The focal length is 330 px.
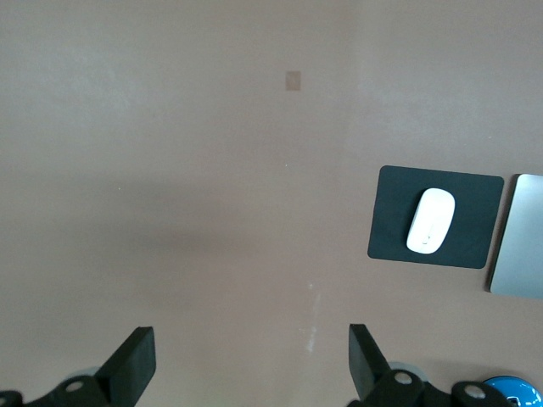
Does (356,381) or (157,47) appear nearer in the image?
(356,381)

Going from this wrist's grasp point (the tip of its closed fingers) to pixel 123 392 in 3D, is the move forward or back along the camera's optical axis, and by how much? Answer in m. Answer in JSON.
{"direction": "back", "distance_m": 0.045}

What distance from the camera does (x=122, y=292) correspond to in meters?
0.606

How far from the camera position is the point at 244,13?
1.655 feet

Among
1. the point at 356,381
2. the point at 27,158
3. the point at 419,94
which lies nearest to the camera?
the point at 356,381

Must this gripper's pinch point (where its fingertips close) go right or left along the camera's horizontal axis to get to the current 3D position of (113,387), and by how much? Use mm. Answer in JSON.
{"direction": "left", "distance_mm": 46}

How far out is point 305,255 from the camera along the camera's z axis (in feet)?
1.892

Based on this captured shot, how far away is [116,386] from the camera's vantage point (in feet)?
0.378

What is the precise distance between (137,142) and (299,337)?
1.477 feet

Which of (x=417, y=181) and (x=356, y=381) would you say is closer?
(x=356, y=381)

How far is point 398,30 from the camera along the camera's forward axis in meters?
0.500

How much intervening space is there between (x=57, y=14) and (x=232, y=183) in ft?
1.253

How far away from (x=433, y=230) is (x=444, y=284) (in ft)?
0.369

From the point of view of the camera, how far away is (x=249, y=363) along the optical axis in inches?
24.55

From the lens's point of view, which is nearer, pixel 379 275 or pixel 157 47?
pixel 157 47

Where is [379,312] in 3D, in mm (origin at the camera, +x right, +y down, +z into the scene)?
(190, 190, 591)

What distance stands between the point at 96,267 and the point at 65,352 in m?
0.195

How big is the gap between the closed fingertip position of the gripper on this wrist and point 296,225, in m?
0.406

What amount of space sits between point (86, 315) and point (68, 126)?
349 mm

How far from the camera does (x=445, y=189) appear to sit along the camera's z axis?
1.785 feet

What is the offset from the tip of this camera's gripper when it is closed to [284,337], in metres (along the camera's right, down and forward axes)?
(0.030, 0.179, 0.445)

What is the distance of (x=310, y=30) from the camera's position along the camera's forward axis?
50.5cm

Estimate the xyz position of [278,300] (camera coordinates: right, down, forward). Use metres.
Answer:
(0.008, 0.169, 0.595)

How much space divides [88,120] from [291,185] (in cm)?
35.7

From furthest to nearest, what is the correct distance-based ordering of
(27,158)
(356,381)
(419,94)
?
1. (27,158)
2. (419,94)
3. (356,381)

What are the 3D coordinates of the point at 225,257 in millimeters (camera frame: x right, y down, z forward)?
(-87, 89, 583)

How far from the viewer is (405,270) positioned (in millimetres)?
574
